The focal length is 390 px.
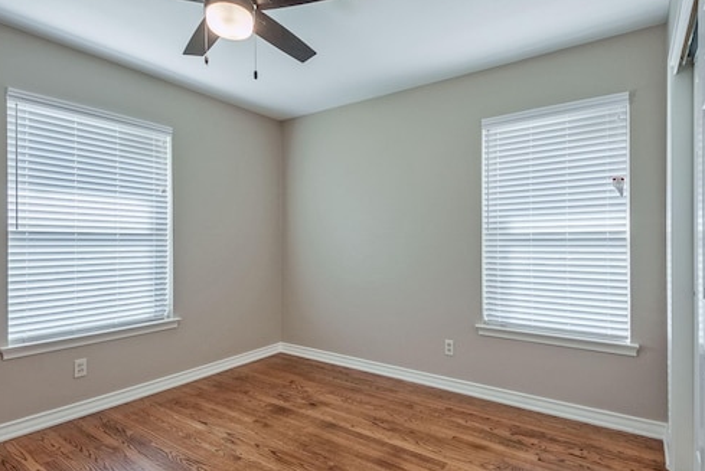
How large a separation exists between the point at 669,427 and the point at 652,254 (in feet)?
3.26

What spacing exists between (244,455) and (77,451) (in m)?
0.99

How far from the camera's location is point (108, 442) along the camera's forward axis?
243cm

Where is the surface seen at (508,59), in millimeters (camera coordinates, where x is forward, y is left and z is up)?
(2817, -1158, 1298)

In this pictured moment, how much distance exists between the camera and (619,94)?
2.42 m

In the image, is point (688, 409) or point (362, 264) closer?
point (688, 409)

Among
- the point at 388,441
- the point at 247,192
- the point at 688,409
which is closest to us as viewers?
the point at 688,409

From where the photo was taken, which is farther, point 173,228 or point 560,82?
point 173,228

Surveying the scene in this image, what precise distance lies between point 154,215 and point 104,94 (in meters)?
0.96

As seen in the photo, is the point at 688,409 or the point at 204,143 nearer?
the point at 688,409

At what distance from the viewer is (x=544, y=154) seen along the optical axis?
2.72 meters

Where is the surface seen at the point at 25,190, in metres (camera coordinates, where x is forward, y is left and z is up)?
(2.62, 2.10, 0.29)

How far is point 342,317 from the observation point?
12.6ft

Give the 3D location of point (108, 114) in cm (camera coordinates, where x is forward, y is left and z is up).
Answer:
(300, 181, 90)

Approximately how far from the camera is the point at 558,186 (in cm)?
265

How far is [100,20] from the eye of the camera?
2.47 m

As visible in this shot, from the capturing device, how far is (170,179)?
3388 mm

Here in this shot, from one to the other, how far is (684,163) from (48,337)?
3.89m

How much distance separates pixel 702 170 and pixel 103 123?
3554mm

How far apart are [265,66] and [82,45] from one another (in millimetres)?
1215

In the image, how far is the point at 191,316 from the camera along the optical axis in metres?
3.52

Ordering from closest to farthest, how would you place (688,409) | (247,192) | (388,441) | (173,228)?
(688,409) < (388,441) < (173,228) < (247,192)

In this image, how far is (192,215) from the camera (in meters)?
3.54
